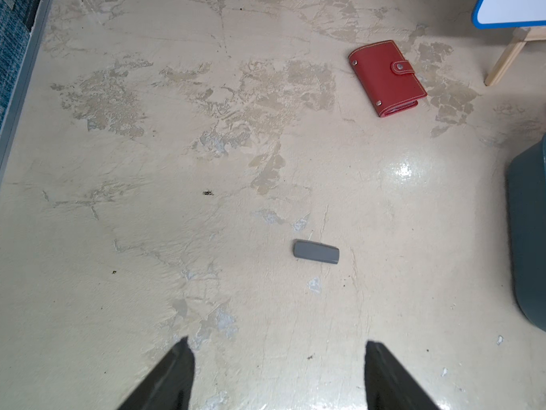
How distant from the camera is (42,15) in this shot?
1.348 ft

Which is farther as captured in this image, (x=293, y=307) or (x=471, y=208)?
(x=471, y=208)

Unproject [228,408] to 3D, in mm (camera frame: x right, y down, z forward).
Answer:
(-44, 192, 272)

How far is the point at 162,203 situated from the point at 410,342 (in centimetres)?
32.8

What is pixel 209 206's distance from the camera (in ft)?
1.094

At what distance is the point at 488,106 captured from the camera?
39.6cm

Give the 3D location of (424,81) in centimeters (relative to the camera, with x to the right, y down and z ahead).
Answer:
(23.7, -18.0, 40.4)

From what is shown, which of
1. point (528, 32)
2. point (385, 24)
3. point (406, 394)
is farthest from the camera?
point (385, 24)

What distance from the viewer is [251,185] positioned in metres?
0.344

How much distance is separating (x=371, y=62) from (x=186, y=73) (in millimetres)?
270

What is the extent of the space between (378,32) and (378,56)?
73 mm

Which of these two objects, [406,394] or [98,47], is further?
[98,47]

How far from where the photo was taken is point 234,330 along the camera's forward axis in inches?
11.54

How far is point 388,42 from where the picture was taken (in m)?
0.400

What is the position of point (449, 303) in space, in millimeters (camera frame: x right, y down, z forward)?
(212, 111, 311)

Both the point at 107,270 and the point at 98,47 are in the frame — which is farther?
the point at 98,47

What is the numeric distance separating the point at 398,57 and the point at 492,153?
190 mm

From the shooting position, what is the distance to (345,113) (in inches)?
15.06

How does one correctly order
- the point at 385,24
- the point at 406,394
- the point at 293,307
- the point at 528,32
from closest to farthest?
the point at 406,394
the point at 293,307
the point at 528,32
the point at 385,24

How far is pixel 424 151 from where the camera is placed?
369mm

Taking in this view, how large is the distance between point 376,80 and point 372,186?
0.149m

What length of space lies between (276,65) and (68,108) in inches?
11.31

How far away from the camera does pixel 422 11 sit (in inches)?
17.67
